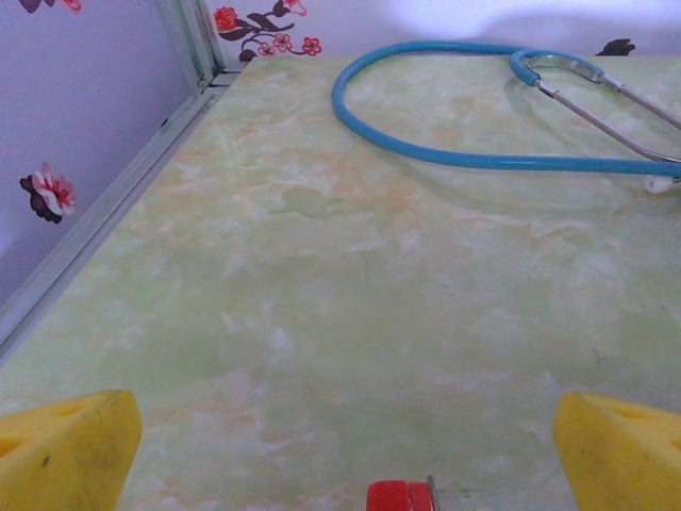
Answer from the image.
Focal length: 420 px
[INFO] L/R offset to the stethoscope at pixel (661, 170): right 6.8 inches
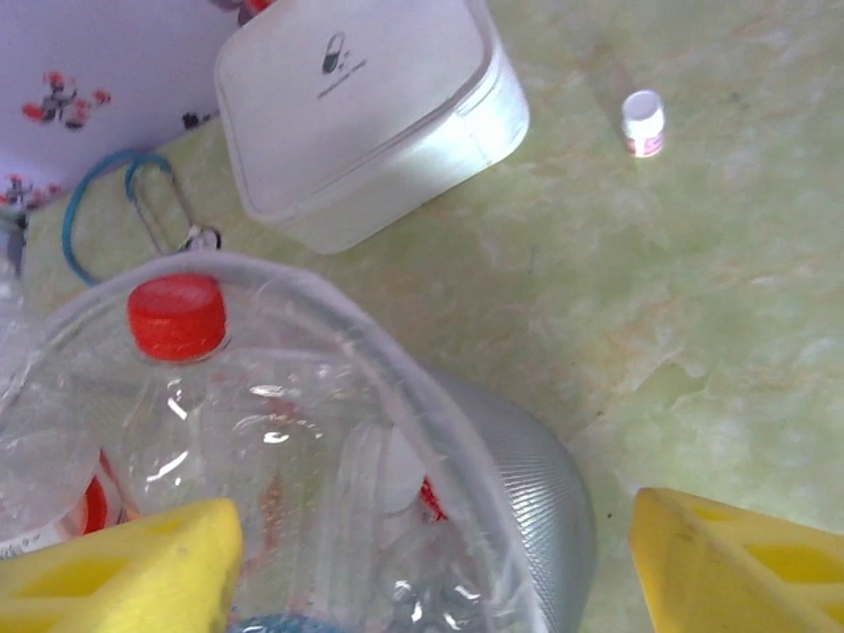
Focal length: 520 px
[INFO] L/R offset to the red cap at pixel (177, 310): left 3.2 inches
